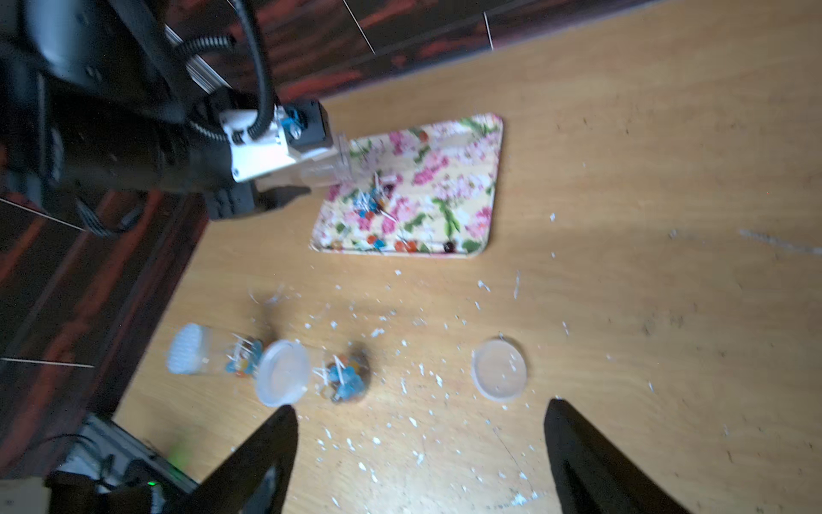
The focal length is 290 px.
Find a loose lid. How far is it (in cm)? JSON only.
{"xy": [498, 370], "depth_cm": 29.7}
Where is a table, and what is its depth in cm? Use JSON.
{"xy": [668, 178], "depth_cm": 30.1}
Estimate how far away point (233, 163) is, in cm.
23.6
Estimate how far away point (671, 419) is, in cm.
23.3
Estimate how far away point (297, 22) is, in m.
0.55
